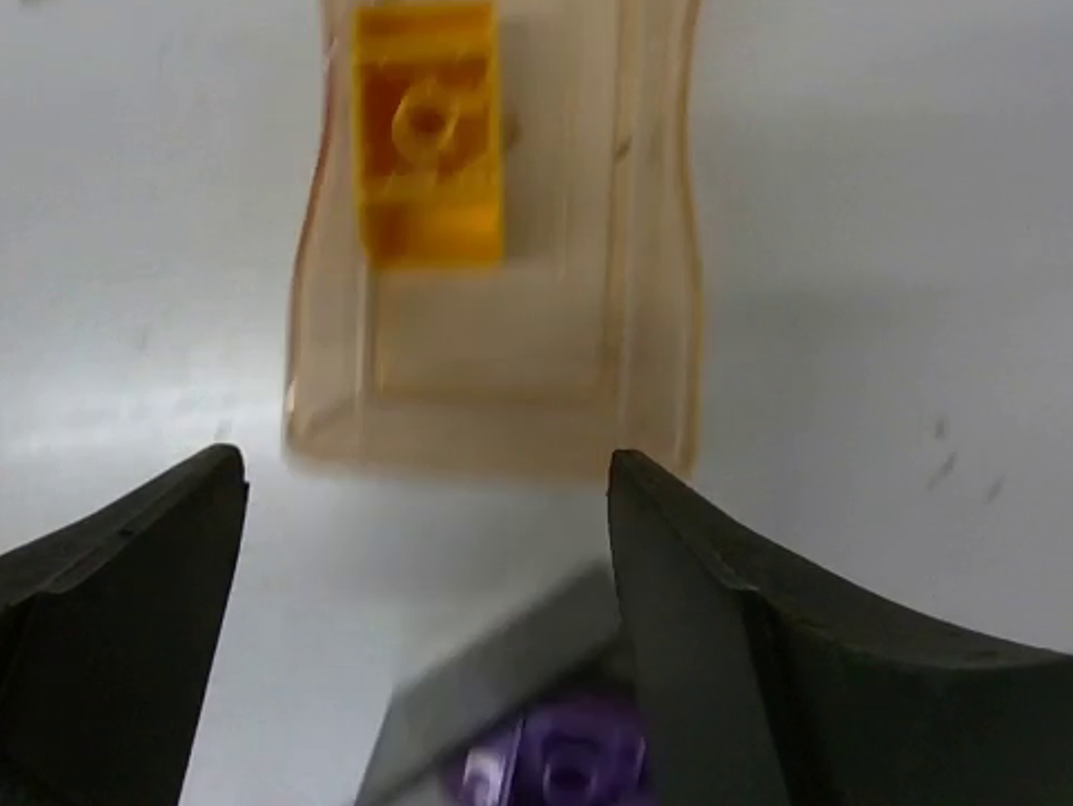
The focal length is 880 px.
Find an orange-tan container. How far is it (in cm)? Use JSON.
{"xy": [542, 361], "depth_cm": 22.9}
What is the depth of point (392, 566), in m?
0.233
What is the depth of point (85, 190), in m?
0.233
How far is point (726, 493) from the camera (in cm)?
22.8
